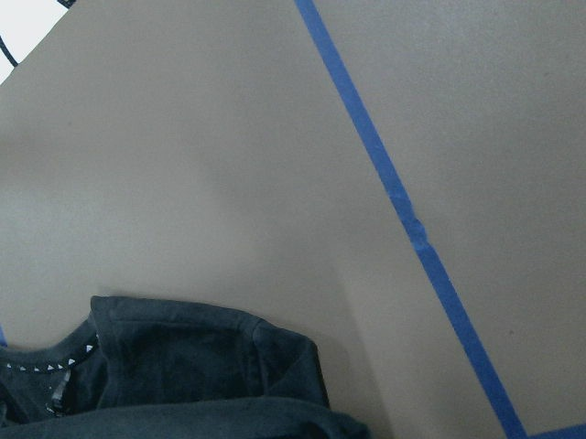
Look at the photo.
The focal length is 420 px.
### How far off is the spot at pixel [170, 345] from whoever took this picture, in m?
Approximately 0.311 m.

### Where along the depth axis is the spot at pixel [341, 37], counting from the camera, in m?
0.247 m or so.

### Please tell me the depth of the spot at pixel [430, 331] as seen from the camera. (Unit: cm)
I'd say 23.5 cm.

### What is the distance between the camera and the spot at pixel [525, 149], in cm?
Maybe 21.1 cm.

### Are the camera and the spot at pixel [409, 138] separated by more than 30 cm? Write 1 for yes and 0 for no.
0

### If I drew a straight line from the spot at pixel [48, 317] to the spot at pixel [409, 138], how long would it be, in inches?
Best guess: 13.4 in.

